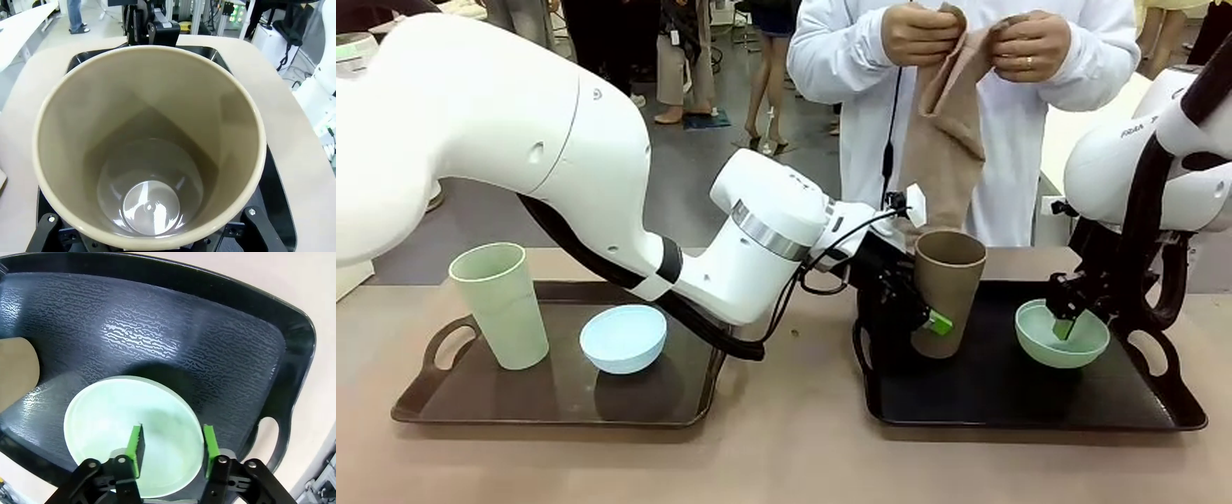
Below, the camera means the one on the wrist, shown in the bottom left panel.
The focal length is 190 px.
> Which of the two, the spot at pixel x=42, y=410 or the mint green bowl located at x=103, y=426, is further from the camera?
The spot at pixel x=42, y=410
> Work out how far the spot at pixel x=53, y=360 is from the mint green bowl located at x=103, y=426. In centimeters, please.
Approx. 9.3cm
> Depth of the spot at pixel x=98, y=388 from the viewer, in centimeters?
Approx. 14.9cm
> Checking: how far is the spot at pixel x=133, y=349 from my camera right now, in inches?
Approx. 6.8in
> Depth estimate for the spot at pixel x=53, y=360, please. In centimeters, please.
Approx. 18.4cm
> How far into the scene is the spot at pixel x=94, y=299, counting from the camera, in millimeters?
Approx. 163mm
